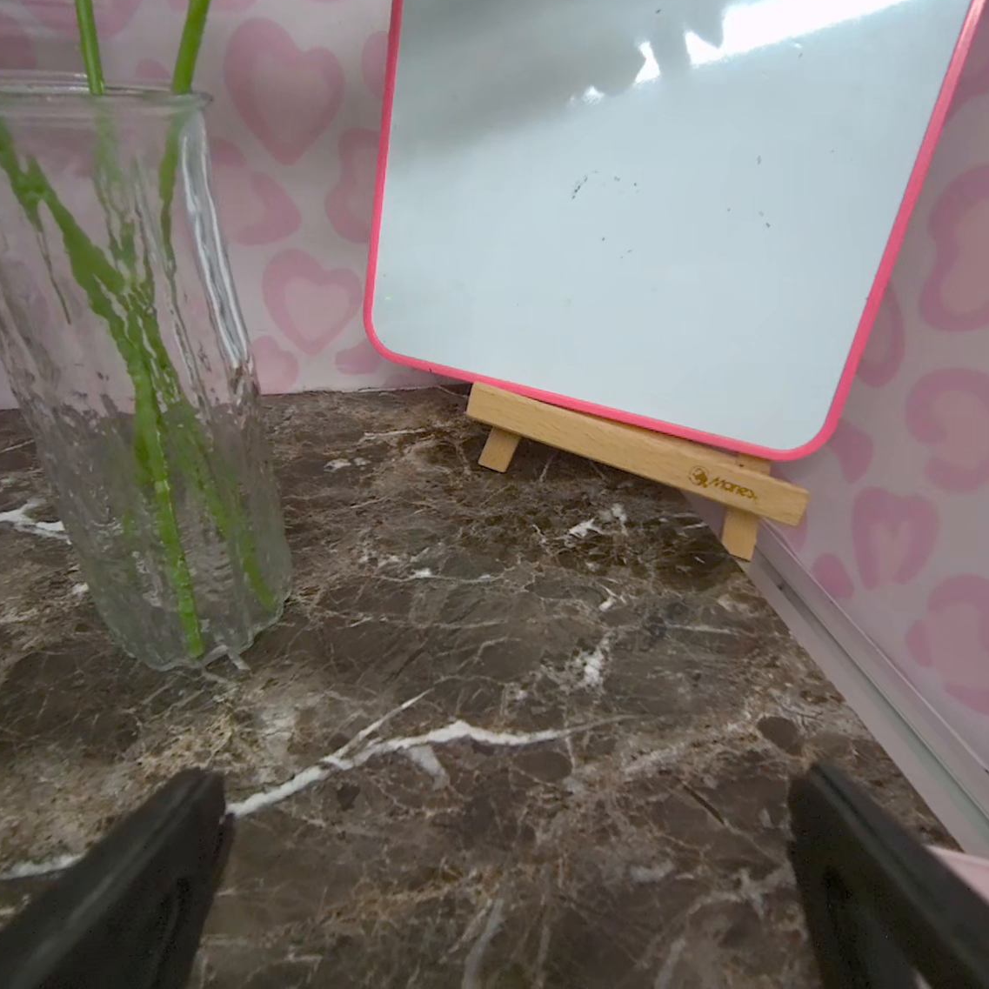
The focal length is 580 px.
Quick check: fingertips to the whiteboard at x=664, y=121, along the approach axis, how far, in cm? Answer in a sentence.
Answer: The along-axis distance from the fingertips to the whiteboard at x=664, y=121 works out to 28.1 cm.
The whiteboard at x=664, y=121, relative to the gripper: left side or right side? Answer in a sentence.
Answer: Compared with the jaws, the whiteboard at x=664, y=121 is off to the right.
